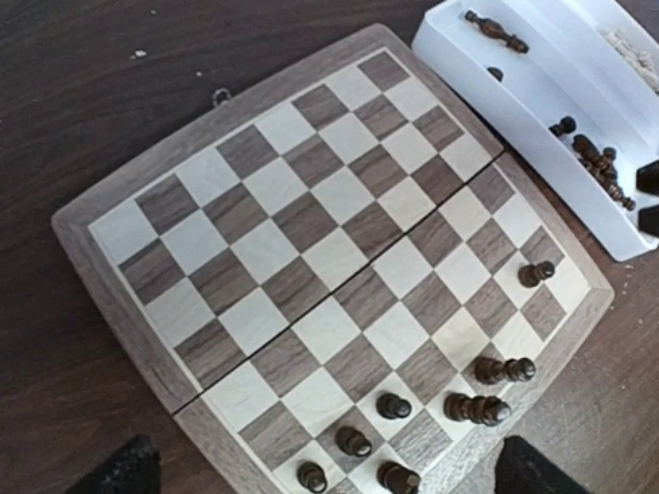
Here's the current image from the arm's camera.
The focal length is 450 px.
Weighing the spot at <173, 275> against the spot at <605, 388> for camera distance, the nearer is the spot at <173, 275>.
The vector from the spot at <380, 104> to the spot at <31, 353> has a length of 29 centimeters.
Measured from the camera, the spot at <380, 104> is 31 centimeters away.
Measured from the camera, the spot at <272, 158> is 28 centimeters away.
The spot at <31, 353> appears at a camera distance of 24 centimeters.
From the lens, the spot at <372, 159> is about 30 centimeters away.
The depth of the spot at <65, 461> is 23 centimeters.
